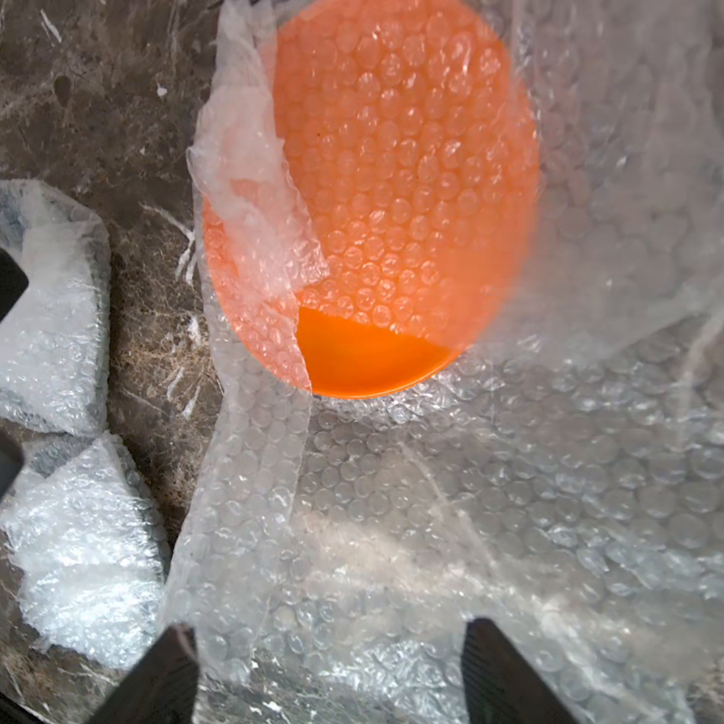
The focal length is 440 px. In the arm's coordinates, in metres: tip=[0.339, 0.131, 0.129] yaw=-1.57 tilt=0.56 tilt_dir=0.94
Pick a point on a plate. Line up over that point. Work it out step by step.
Plate: at (370, 357)
Going straight down, the gripper lands at: (452, 477)
Error right in the picture ≈ -0.036 m
Error up in the picture ≈ 0.050 m
Picture right, in the arm's axes = (cos(yaw), sin(yaw)) = (cos(-1.57), sin(-1.57)) = (0.001, -1.000)
Picture up, in the arm's axes = (-sin(yaw), cos(yaw)) = (1.000, 0.001)
Move = error right × picture right + error up × picture up = -0.036 × (0.001, -1.000) + 0.050 × (1.000, 0.001) = (0.050, 0.036) m
Goal = tip + move = (0.339, 0.131) + (0.050, 0.036) = (0.389, 0.167) m
Distance to move = √(0.050² + 0.036²) = 0.062 m
Lined up before moving (within 0.02 m)? 0.062 ≥ 0.02, so no
